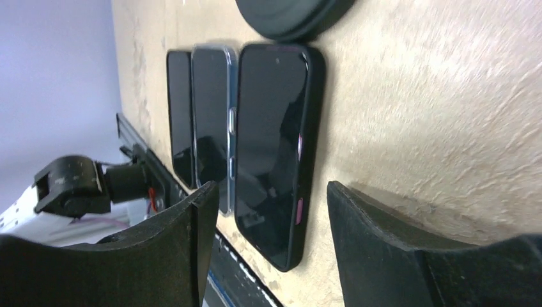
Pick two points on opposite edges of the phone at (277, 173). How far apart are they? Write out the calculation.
Real span ≈ 14.8 cm
Edges: (274, 266), (283, 44)
Apparent span = √((283 − 274)² + (266 − 44)²) = 222 px
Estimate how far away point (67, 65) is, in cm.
58.0
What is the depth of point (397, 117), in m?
0.12
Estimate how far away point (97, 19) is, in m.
0.58
